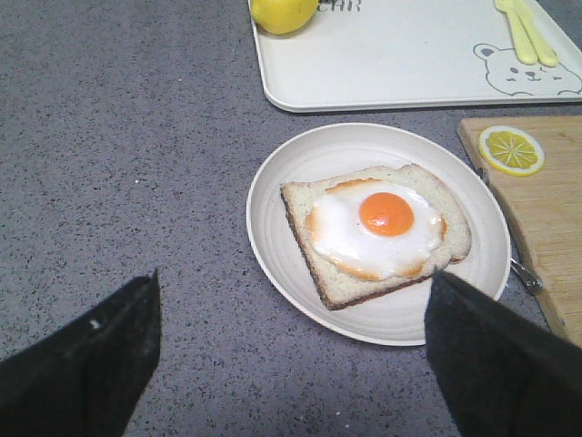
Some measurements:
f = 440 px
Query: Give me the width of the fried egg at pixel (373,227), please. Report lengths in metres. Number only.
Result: 0.090
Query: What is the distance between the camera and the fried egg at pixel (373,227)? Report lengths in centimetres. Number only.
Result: 33.2
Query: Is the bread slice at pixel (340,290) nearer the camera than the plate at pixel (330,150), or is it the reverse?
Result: bread slice
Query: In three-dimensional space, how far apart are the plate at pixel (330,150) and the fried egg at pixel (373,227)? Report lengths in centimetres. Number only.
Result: 9.4
